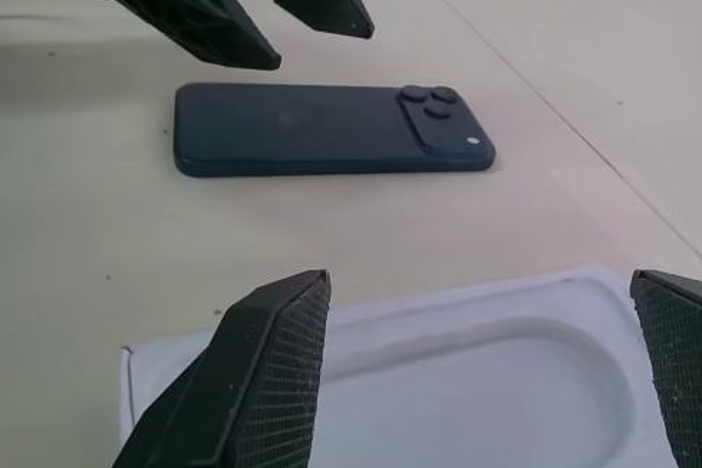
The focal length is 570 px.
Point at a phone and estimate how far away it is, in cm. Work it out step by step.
Position in the image: (431, 125)
Edges: (174, 130), (483, 130)
Apparent span = 483 − 174 = 309 px
Real span ≈ 16.2 cm
Distance from the camera = focal length × real span / apparent span = 570 × 16.2 / 309 = 29.9 cm
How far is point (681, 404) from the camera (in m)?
0.083
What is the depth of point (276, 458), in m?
0.070
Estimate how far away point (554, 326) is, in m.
0.212
